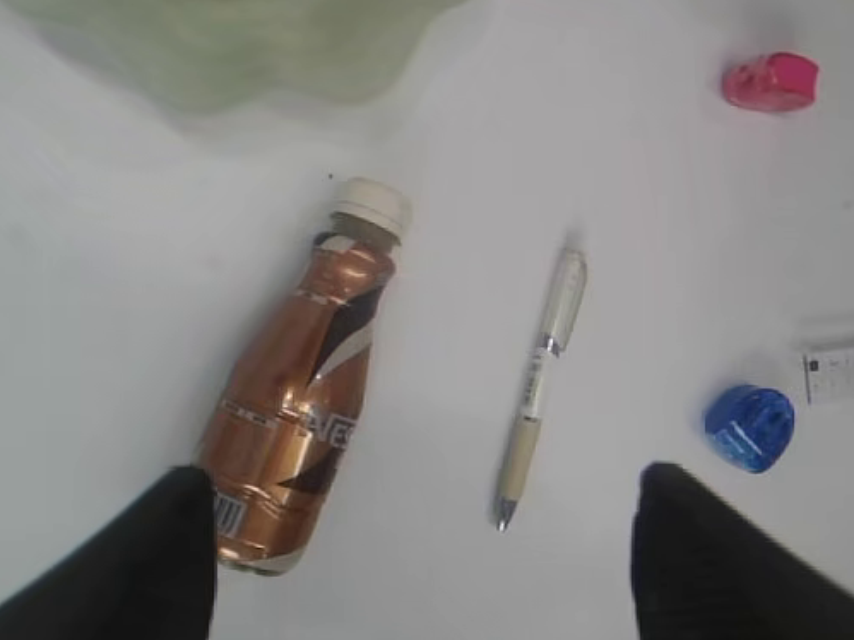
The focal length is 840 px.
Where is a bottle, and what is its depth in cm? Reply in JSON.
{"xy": [281, 426], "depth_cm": 32.8}
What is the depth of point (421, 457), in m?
0.397
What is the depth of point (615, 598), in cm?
42.0
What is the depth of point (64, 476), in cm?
36.3
